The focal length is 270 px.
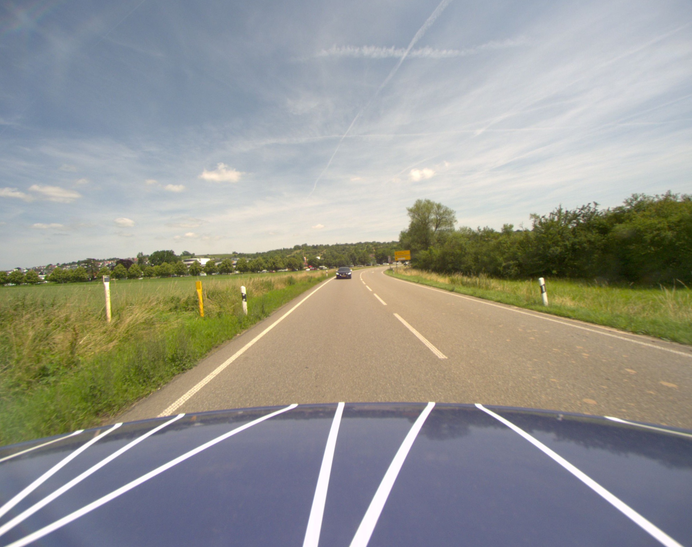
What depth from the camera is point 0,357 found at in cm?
445

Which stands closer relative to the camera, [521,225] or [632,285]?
[632,285]

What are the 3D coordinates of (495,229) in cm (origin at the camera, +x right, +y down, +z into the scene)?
(2139, -637, 3870)

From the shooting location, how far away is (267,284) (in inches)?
630

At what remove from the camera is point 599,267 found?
21.0 meters

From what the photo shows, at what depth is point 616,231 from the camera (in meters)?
18.2

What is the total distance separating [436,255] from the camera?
4130 cm

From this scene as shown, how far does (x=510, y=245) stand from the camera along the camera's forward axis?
101 feet

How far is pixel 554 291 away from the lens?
1734 centimetres

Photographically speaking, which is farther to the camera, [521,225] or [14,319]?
[521,225]

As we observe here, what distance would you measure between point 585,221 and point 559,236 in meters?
2.74

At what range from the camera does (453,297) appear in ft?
41.7

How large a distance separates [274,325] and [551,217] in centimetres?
2853

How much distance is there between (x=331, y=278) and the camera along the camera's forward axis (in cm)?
3302

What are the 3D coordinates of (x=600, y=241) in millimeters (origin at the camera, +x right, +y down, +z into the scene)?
(19562, -2451, 20877)

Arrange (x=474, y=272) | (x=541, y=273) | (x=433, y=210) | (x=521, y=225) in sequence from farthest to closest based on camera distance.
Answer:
1. (x=433, y=210)
2. (x=474, y=272)
3. (x=521, y=225)
4. (x=541, y=273)

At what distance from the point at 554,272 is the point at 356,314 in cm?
2266

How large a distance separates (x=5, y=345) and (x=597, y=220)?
32.3m

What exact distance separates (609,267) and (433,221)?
36618mm

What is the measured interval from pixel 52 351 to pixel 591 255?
30.9 m

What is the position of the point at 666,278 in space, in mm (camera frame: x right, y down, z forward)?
(20352, 304, 17306)

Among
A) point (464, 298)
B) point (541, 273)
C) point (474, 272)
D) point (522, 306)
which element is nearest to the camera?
point (522, 306)

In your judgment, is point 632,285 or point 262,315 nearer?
point 262,315
